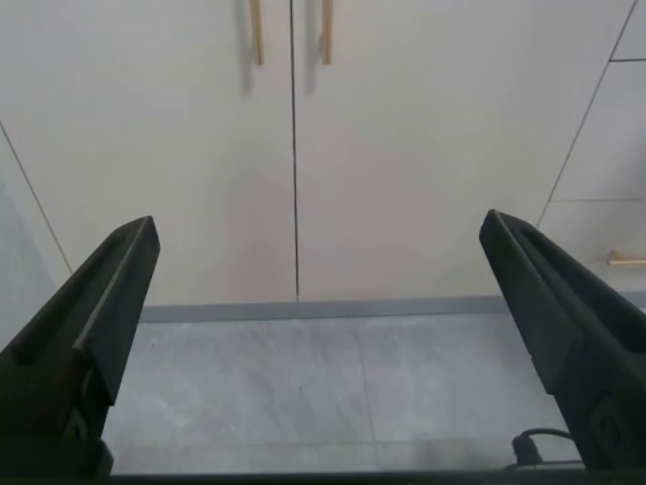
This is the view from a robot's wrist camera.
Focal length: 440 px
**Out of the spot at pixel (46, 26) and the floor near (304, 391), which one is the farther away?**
The floor near (304, 391)

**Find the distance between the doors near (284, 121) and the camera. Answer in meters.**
Roughly 0.595 m

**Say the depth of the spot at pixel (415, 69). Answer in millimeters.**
Roughly 566 mm

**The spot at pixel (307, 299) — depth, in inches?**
Roughly 33.5 in

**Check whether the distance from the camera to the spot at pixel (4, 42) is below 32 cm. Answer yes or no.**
No

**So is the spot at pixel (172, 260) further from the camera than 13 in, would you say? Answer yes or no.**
Yes

